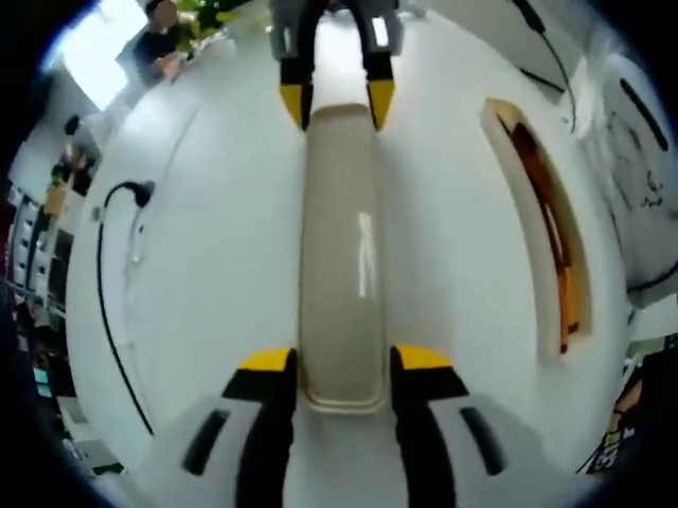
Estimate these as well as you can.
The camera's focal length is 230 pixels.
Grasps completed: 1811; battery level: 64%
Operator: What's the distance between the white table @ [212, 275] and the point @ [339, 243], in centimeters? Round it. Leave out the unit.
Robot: 11
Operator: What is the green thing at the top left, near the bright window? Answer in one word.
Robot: Plant
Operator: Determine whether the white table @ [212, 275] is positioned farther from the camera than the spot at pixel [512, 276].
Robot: Yes.
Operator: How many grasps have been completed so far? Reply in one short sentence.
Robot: 1811 grasps have been completed.
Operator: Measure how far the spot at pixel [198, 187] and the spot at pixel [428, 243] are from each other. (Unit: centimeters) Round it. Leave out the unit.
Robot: 22
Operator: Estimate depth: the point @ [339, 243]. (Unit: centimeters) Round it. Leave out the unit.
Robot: 13
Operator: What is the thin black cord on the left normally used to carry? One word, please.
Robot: Electricity
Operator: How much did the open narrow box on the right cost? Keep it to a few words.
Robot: Can't tell from the photo
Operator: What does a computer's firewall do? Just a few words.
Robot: Blocks unwanted network traffic
